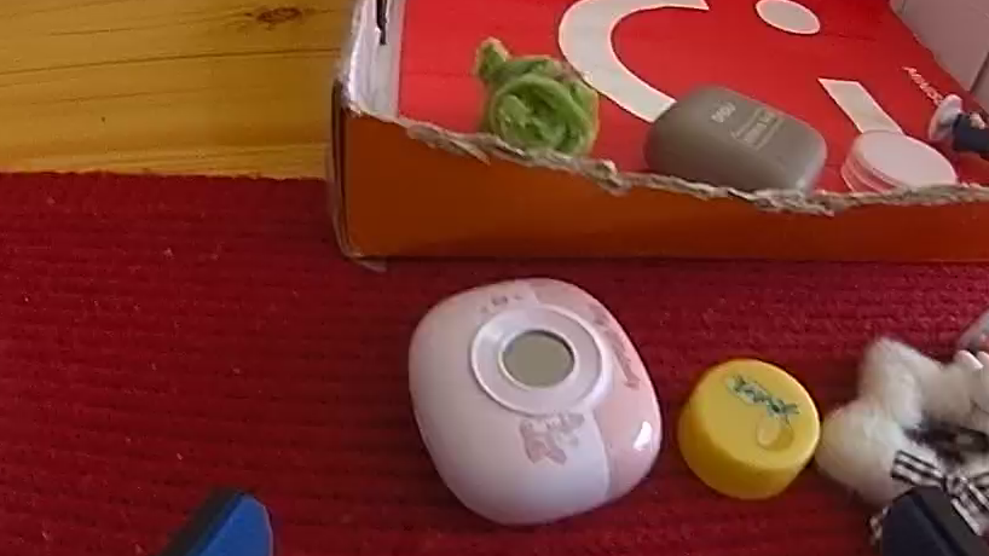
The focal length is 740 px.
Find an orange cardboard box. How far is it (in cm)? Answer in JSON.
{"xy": [694, 216], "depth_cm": 17.1}
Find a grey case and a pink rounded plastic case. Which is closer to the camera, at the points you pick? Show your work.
Grey case: pixel (733, 138), depth ≈ 20.2 cm
Pink rounded plastic case: pixel (530, 416), depth ≈ 13.3 cm
Depths: 13.3 < 20.2
Answer: pink rounded plastic case
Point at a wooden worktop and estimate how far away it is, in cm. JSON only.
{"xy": [88, 10], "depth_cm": 26.8}
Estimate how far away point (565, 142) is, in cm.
19.0
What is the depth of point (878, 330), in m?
0.20
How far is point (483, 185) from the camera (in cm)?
16.0
